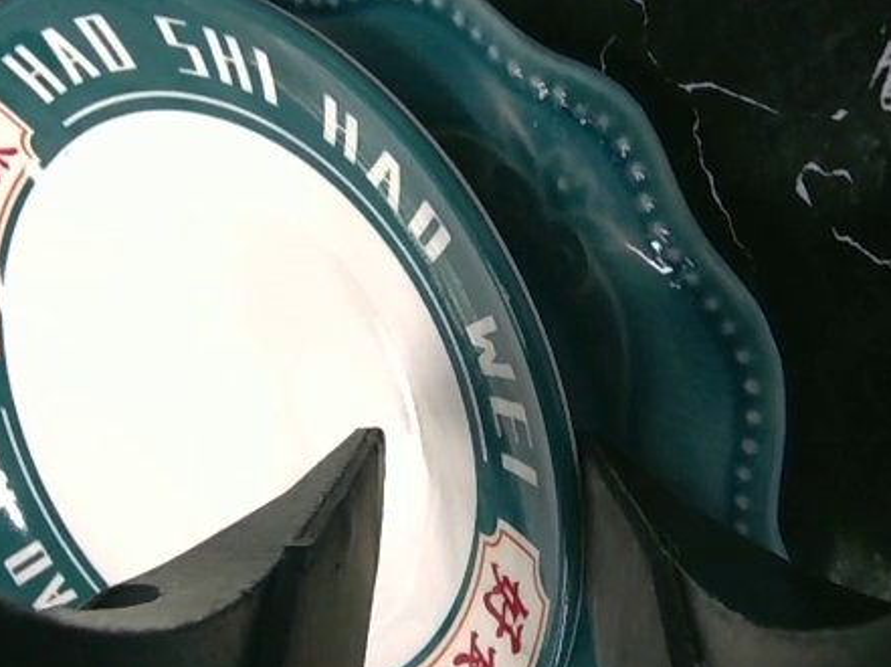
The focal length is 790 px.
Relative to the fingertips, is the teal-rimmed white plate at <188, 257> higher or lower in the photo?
Higher
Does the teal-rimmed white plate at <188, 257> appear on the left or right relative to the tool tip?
Left
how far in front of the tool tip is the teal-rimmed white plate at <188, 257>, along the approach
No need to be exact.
6 centimetres
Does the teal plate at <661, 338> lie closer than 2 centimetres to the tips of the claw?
No
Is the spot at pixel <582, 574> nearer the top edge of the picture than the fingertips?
No
